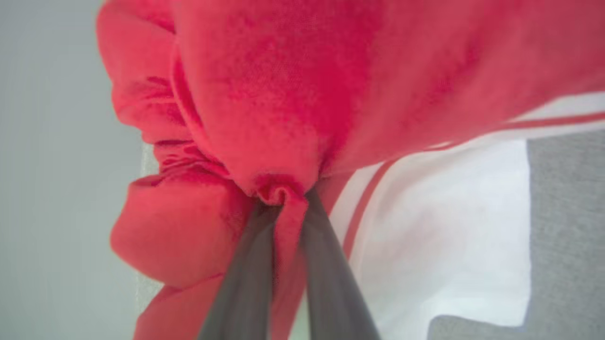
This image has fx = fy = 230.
Give the 3D distance separating the spot at pixel column 42, row 136 and the spot at pixel column 54, row 15. [inches] 4.6
From where this photo was taken, how far away is the spot at pixel column 54, row 15, in inches? 8.0
please estimate depth for the spot at pixel column 42, row 136
[inches] 8.6
